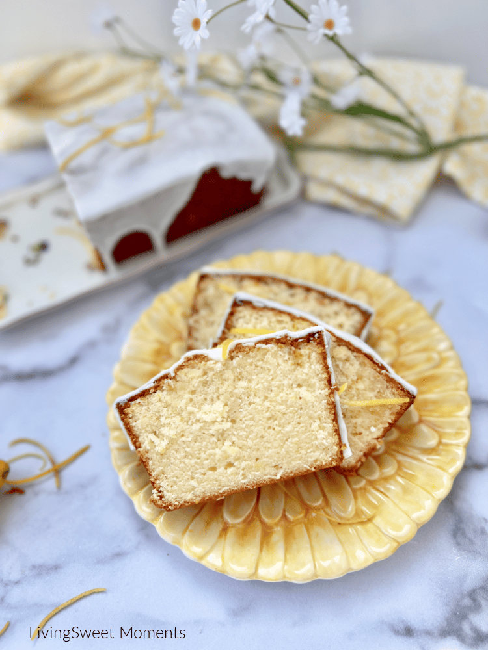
Operator: How wide should I open the fingers to get around the yellow scalloped plate near x=320, y=498 in centimeters?
Robot: 18.9 cm
Operator: depth of the yellow scalloped plate near x=320, y=498
I need it in centimeters.
Robot: 36.1 cm
Operator: So how far is the slice of lemon loaf near x=237, y=418 from the yellow scalloped plate near x=320, y=498 in centimeters?
Robot: 6.3 cm
